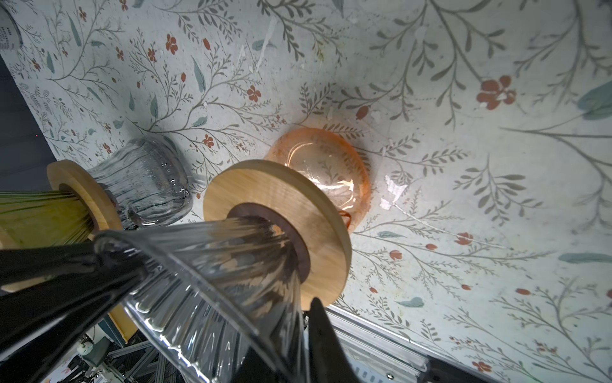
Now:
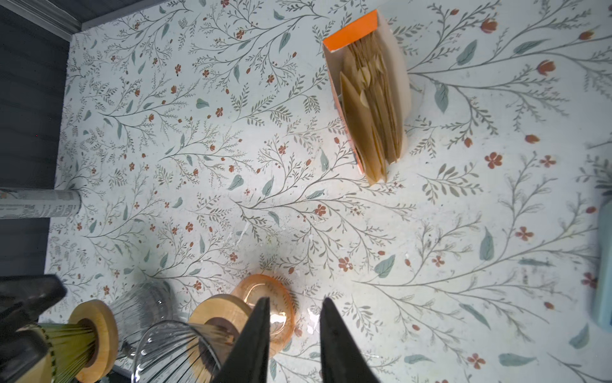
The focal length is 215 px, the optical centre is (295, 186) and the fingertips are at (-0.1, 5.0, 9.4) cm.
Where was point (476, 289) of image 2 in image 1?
out of view
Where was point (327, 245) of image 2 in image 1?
[461, 52]
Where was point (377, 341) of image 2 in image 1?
[515, 228]
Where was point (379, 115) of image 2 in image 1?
out of view
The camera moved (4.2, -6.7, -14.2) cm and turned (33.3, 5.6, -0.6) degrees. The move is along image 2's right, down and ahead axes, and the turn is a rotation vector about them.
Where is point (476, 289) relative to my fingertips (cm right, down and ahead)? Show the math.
Same point in image 1: out of view, so can't triangulate
Depth: about 24.1 cm
Right of the camera: about 20.4 cm
Down from the camera: about 10.8 cm
From the fingertips = (right, down, depth) - fingertips = (20.4, 10.8, 24.1) - (-0.1, 5.0, 9.4) = (20.5, 5.8, 14.7) cm
Would the fingertips close on that exact spot? no
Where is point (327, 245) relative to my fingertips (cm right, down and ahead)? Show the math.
Same point in image 1: (461, 52)
Lens distortion: small
With the camera's turn undone = (461, 52) rotated by (-33.3, -5.6, 0.6) degrees = (410, 196)
Shift in x = 410 - 327 = 83 px
Pixels from centre = 410 - 295 = 115 px
Depth = (focal length * move right - pixels from centre * move ahead) / shift = (215 * 4.2 - 115 * (-14.2)) / 83 = (903 - (-1633)) / 83 = 2536 / 83 = 30.6 cm
Right of the camera: about 4.6 cm
Down from the camera: about 7.8 cm
From the fingertips = (right, down, depth) - fingertips = (4.6, 7.8, 30.6) - (-0.1, 5.0, 9.4) = (4.7, 2.8, 21.2) cm
Would the fingertips close on that exact spot? no
